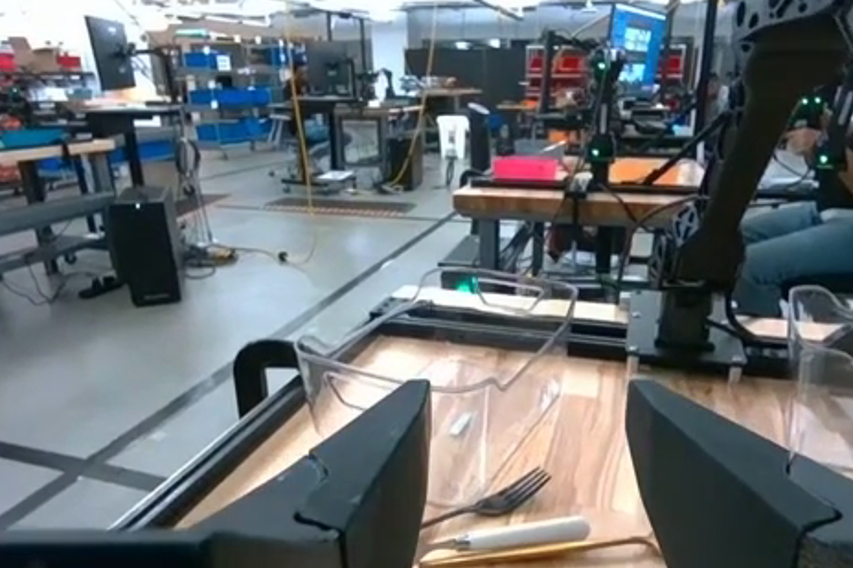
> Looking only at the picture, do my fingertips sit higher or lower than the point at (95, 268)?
In the picture, the fingertips appear lower than the point at (95, 268).
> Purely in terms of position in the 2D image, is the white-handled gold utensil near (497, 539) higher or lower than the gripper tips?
In the 2D image, the white-handled gold utensil near (497, 539) appears lower than the gripper tips.
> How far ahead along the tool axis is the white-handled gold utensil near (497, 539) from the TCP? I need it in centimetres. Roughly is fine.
23 cm more.
